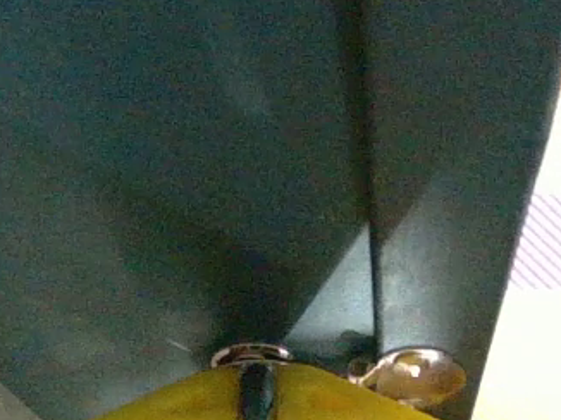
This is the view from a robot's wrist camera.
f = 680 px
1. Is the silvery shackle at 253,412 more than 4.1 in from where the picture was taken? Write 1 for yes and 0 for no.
0
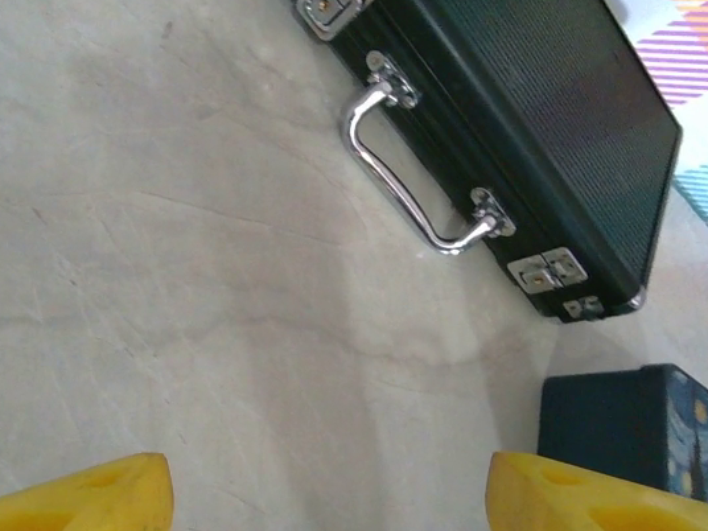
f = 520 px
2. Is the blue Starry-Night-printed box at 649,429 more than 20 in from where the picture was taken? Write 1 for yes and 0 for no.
0
